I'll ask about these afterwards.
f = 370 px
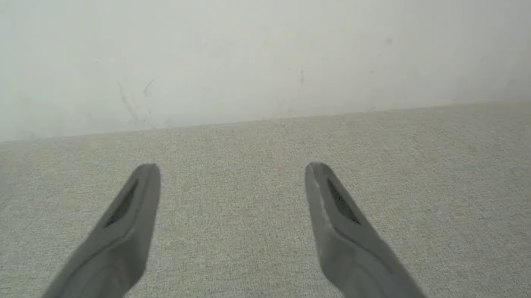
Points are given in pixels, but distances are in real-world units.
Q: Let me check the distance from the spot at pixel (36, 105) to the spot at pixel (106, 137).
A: Somewhere around 19.5 centimeters.
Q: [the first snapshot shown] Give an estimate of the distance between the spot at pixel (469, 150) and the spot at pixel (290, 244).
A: They're about 21.9 centimeters apart.
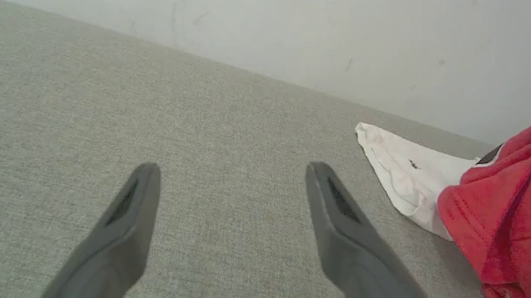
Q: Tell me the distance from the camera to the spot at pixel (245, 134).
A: The camera is 29.2 centimeters from the spot at pixel (245, 134).
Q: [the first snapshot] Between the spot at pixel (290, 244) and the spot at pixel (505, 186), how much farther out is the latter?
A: About 5.4 centimeters.
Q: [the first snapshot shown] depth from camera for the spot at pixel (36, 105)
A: 52.9 centimeters.
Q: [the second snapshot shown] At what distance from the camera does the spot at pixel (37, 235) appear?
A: It's 17.7 centimeters away.
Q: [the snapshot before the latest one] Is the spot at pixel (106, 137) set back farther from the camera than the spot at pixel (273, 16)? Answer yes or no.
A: no
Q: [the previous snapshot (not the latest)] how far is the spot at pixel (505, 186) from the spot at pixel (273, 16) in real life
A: Looks like 33.2 centimeters.
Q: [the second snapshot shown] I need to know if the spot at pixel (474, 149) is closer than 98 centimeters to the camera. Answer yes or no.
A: yes
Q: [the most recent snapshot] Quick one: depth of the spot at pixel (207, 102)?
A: The depth is 31.6 centimeters.
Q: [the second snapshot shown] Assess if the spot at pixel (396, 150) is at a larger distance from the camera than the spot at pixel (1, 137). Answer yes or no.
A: yes
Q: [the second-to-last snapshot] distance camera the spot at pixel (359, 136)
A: Estimated at 40.4 centimeters.
